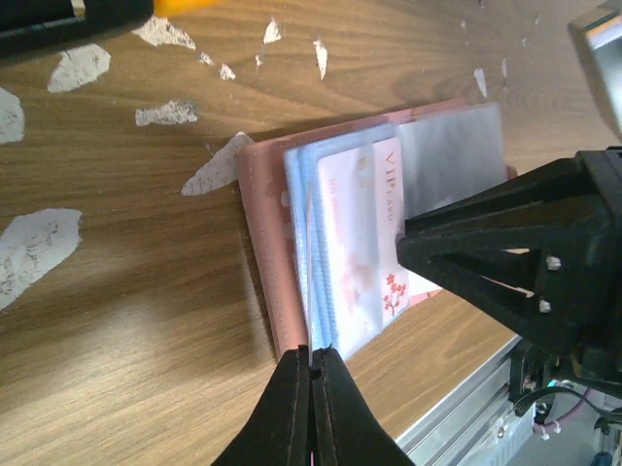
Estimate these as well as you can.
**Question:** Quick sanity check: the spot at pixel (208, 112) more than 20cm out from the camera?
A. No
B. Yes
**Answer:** A. No

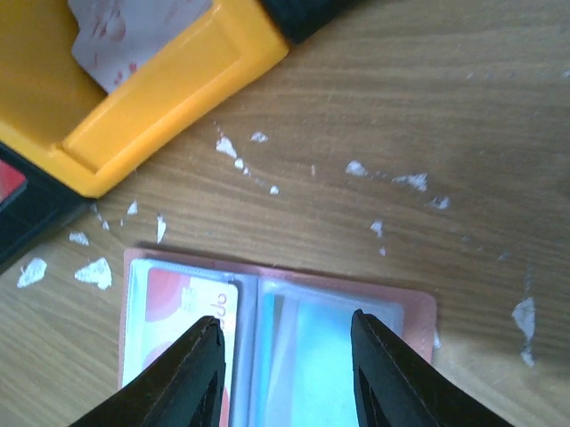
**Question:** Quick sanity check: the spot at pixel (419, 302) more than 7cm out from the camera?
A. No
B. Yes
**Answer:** B. Yes

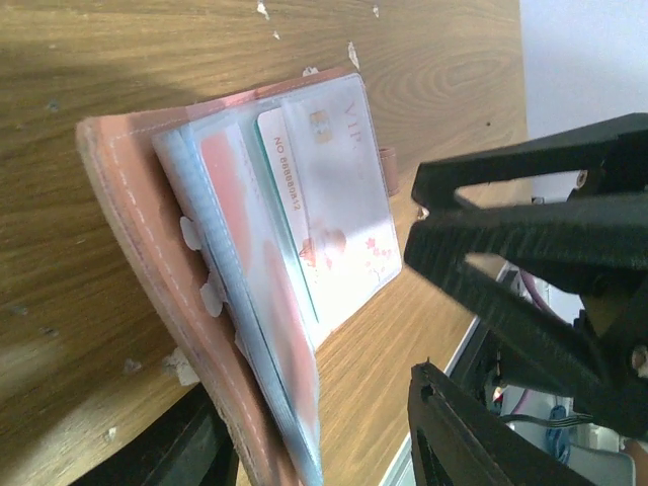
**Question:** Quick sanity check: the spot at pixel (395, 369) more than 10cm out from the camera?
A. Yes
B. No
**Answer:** A. Yes

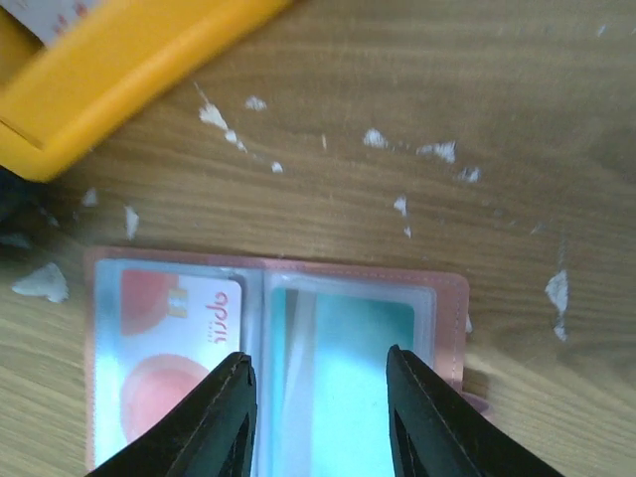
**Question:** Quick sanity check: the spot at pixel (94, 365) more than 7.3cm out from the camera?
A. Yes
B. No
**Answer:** A. Yes

